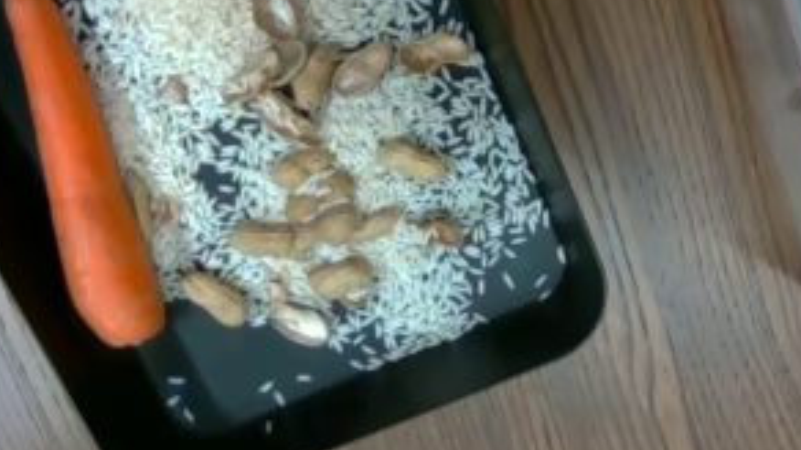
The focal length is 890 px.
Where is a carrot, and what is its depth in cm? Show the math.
Location: (105, 256)
Edges: (42, 165), (109, 143)
Size in the image = sqrt((109 - 42)^2 + (165 - 143)^2) = 71 px
True size ≈ 2.3 cm
Distance = focal length * true size / size in the image = 890 * 2.3 / 71 = 28.8 cm
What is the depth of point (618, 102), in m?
0.327
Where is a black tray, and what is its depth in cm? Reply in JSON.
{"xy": [196, 434], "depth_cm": 35.1}
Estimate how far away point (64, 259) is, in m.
0.309
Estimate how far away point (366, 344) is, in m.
0.343
